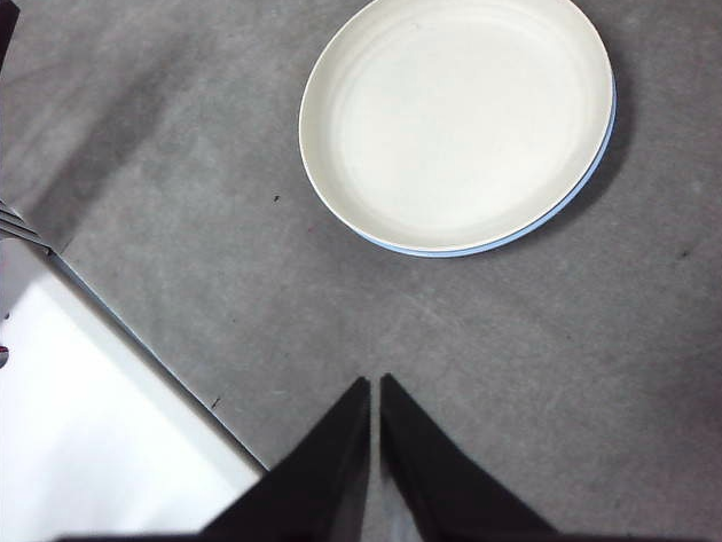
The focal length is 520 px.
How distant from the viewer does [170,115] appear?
472mm

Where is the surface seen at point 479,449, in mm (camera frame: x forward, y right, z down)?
(299, 69, 104)

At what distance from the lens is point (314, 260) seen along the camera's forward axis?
14.84 inches

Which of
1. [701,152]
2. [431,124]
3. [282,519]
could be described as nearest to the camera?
[282,519]

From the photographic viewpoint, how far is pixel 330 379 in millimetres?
344

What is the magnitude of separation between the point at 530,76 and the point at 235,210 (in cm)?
23.9

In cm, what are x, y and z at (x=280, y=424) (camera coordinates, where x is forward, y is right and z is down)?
(34.7, -5.4, 10.3)

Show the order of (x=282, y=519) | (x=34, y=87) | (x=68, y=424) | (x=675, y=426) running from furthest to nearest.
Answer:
(x=34, y=87) > (x=68, y=424) > (x=675, y=426) > (x=282, y=519)

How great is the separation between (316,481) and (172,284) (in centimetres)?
36.7

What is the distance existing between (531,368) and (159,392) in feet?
0.868

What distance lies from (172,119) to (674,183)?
40.0cm

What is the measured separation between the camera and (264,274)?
38.8 cm

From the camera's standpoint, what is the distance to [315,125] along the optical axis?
372 millimetres

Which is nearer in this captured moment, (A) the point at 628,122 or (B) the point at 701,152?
(B) the point at 701,152

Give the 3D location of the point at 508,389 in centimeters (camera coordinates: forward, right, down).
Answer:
(30.2, 8.6, 6.9)

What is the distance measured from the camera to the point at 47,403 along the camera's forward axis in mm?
423

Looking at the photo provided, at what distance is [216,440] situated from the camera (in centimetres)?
35.9

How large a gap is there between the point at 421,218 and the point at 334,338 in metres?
0.101

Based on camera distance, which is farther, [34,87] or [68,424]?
[34,87]

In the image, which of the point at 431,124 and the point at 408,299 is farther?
the point at 431,124

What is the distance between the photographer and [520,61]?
353mm

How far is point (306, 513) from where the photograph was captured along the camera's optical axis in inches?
2.77

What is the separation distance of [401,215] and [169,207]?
8.28 inches
